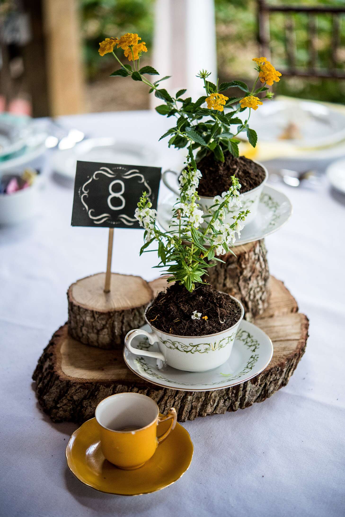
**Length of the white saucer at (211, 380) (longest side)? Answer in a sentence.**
At its longest, the white saucer at (211, 380) measures roughly 5.5 inches.

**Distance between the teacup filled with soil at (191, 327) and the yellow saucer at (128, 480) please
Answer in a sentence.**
Taking depth into account, the teacup filled with soil at (191, 327) and the yellow saucer at (128, 480) are 5.9 inches apart.

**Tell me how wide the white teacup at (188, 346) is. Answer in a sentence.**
The real width of the white teacup at (188, 346) is roughly 4.0 inches.

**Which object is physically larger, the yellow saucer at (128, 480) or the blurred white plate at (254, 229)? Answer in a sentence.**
Comparing the blurred white plate at (254, 229) and the yellow saucer at (128, 480), the one that measures more along its longest axis is the blurred white plate.

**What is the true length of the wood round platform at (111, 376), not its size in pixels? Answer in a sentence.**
Along its longest axis, the wood round platform at (111, 376) measures 10.9 inches.

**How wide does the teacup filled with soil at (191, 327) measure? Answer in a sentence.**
Side to side, the width of the teacup filled with soil at (191, 327) is about 3.3 inches.

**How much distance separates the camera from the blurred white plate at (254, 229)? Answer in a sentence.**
From the look of it, the blurred white plate at (254, 229) is 30.6 inches from the camera.

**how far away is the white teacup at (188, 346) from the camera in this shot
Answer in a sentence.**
The white teacup at (188, 346) sits 27.1 inches from the camera.

